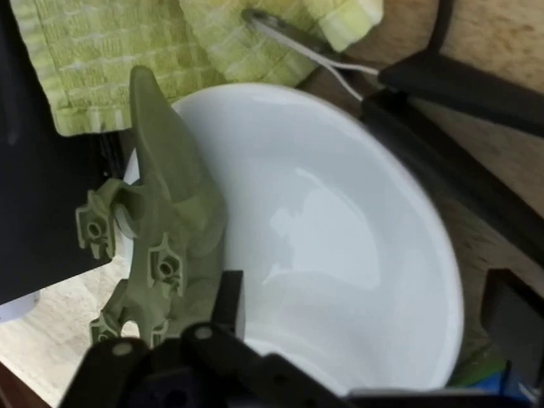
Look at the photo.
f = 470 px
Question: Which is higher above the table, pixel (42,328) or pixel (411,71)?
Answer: pixel (411,71)

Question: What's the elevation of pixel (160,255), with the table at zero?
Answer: 57 mm

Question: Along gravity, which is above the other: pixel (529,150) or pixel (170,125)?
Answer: pixel (170,125)

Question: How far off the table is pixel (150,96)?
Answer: 48 mm

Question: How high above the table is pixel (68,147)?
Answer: 48 mm

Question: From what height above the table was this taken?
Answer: 172 mm

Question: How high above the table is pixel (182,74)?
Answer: 20 mm

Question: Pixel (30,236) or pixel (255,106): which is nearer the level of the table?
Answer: pixel (255,106)

